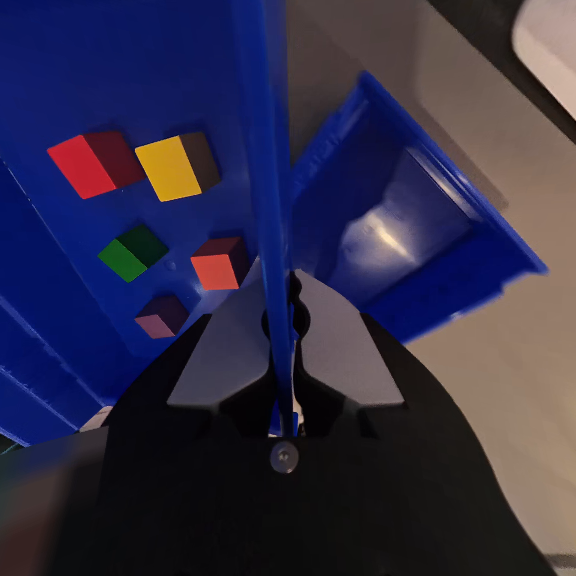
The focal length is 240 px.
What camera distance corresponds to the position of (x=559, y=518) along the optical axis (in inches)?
17.75

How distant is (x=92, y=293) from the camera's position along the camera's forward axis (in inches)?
8.14

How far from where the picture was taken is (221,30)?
0.350 ft

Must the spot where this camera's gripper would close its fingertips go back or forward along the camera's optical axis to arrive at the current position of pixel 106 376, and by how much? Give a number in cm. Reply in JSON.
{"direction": "forward", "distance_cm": 8.4}

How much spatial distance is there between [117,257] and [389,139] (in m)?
0.290

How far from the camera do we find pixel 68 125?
0.445ft

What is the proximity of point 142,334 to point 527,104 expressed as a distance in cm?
41.9

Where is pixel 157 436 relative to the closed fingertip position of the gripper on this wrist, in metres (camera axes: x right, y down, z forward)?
(-0.030, 0.042, -0.088)

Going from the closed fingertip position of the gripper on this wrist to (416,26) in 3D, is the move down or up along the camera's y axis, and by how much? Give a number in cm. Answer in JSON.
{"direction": "up", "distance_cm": 23.7}

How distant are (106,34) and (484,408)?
0.586 metres

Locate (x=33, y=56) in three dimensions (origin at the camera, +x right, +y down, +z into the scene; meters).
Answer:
(-0.127, -0.116, 0.121)

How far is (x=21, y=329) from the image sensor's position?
0.567 feet

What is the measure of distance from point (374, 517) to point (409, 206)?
318 millimetres

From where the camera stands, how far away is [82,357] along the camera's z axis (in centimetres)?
21.1

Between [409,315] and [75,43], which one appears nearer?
[75,43]

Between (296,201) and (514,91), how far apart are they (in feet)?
0.776

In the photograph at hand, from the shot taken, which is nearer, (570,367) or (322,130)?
(322,130)

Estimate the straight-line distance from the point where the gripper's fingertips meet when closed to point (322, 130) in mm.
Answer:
141

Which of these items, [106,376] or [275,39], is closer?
[275,39]

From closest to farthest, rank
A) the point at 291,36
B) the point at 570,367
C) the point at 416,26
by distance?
the point at 416,26, the point at 291,36, the point at 570,367

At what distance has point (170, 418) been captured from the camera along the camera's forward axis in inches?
2.40

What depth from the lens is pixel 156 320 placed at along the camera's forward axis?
0.600 feet

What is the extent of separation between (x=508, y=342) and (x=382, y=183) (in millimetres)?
279

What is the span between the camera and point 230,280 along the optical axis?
14.9 cm

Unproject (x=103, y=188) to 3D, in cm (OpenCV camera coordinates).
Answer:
(-9.8, -5.3, 12.9)

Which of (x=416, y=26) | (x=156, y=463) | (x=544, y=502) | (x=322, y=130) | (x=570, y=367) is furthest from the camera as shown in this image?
(x=544, y=502)

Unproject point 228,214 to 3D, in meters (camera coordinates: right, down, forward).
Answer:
(-0.037, -0.046, 0.151)
